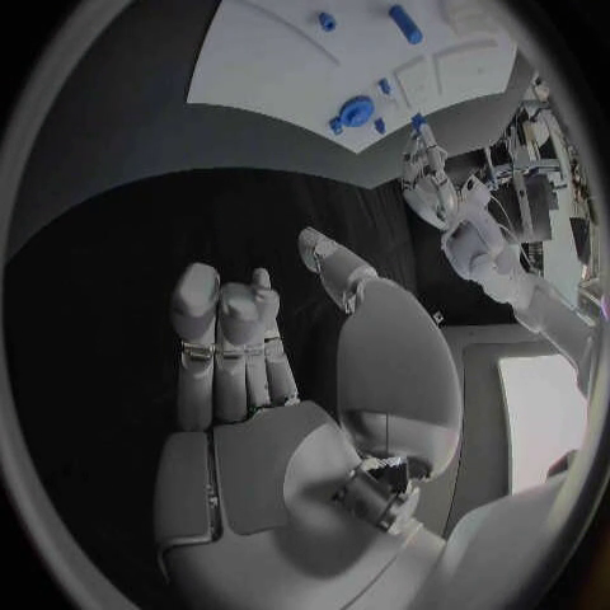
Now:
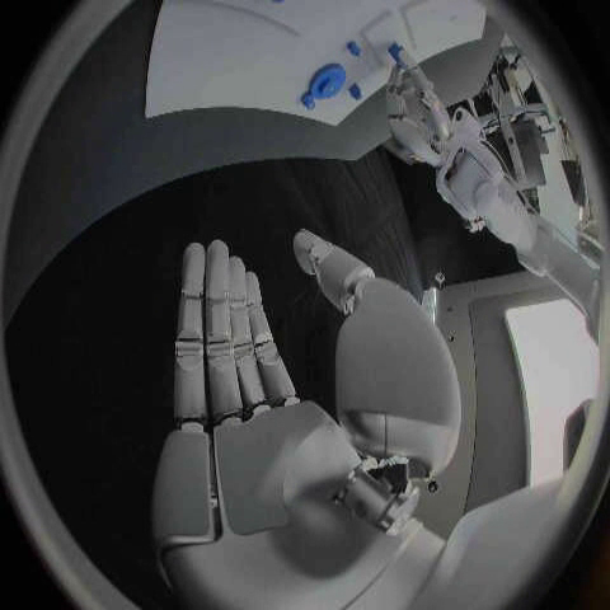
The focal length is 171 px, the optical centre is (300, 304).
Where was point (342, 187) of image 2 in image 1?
[354, 212]
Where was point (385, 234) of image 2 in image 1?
[390, 265]
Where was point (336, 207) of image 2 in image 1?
[345, 230]
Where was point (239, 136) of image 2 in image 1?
[268, 144]
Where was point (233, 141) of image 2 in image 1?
[261, 148]
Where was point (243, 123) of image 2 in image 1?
[274, 133]
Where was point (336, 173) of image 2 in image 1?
[349, 197]
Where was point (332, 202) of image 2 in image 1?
[342, 225]
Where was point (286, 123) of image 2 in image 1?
[312, 142]
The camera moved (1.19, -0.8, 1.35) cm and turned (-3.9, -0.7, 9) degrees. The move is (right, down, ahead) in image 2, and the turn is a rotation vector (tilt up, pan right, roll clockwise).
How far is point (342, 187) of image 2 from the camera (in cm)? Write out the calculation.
Same point in image 1: (354, 212)
Lens distortion: too large to triangulate
Estimated depth ≈ 111.1 cm
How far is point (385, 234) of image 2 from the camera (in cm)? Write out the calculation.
Same point in image 1: (390, 265)
Lens distortion: too large to triangulate
Estimated depth ≈ 165.8 cm
